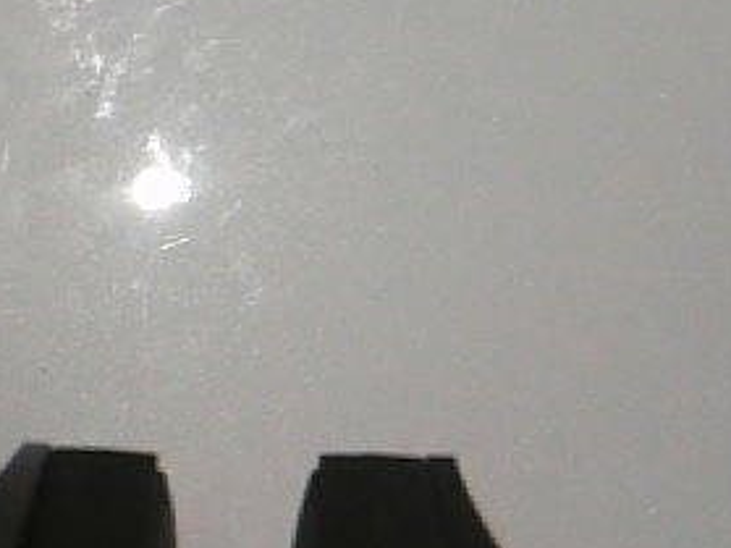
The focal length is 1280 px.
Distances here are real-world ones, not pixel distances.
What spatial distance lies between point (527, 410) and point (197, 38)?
0.134 metres

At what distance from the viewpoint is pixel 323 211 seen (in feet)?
1.070

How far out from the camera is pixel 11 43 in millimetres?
343

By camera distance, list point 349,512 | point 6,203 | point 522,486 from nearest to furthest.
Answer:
point 349,512, point 522,486, point 6,203

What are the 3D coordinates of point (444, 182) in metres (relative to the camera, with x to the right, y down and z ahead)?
(0.020, -0.024, 0.333)

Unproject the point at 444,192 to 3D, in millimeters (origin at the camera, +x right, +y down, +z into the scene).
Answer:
(20, -21, 331)

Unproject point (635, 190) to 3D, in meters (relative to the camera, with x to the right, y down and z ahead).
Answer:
(0.068, -0.022, 0.336)

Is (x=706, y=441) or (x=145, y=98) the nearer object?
(x=706, y=441)

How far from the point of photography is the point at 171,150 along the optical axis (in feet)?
1.086

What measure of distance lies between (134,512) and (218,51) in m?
0.258

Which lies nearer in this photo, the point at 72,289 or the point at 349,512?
the point at 349,512

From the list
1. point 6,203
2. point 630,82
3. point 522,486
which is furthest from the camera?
point 630,82

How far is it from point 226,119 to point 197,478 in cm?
9.8

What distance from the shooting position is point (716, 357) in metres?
0.317

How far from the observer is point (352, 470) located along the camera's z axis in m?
0.112

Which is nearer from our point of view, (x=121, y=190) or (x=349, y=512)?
(x=349, y=512)

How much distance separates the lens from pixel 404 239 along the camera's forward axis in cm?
32.4

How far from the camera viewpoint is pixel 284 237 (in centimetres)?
32.2

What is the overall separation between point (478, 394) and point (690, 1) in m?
0.134

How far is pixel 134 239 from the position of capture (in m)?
0.318

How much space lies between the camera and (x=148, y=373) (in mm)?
303

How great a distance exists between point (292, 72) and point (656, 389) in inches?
4.89

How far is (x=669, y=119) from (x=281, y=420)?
0.133 metres
